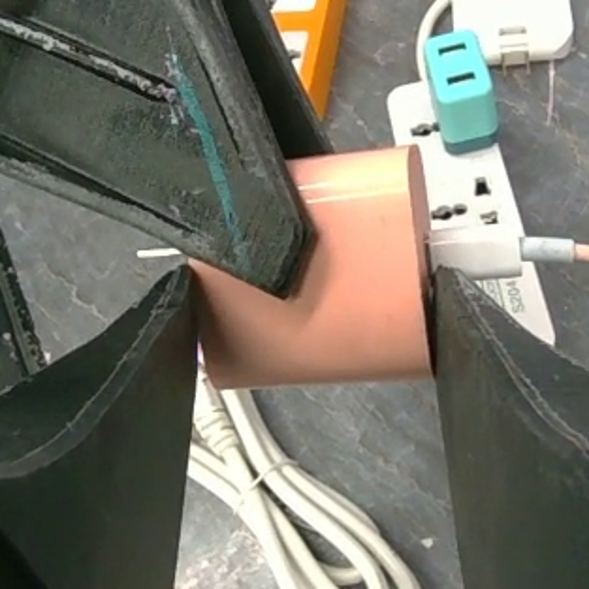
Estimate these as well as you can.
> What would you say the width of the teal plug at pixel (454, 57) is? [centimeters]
2.7 centimeters
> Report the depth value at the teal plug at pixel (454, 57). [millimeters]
371 millimeters
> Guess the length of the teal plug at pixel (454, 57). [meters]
0.055 meters
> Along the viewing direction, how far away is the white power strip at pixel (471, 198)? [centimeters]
38.3 centimeters
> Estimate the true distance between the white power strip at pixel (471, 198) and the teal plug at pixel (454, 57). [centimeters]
6.6 centimeters
